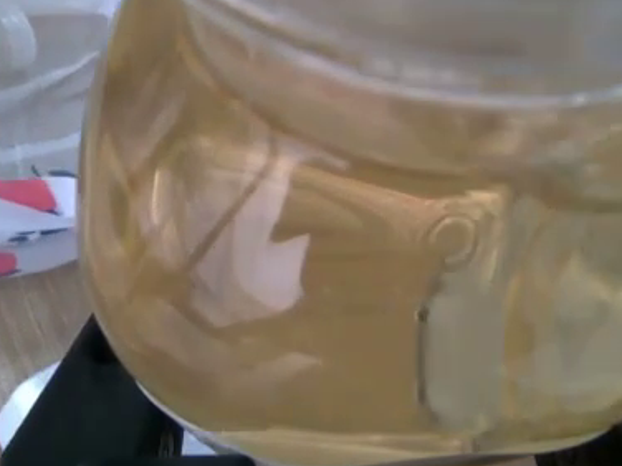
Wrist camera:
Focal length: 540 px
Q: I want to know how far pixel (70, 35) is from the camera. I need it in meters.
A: Pixel (70, 35) lies at roughly 0.345 meters from the camera.
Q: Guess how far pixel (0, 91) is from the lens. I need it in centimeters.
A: Pixel (0, 91) lies at roughly 30.8 centimeters from the camera.
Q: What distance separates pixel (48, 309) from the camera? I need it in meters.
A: Along the camera's viewing axis, pixel (48, 309) is 0.282 meters out.
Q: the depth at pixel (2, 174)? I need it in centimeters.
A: From where the picture was taken, pixel (2, 174) is about 30.4 centimeters away.
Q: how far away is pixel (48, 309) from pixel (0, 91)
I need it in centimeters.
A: A straight line from pixel (0, 91) to pixel (48, 309) would be 13.3 centimeters long.
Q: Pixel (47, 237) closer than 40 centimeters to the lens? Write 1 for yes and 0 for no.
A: 1
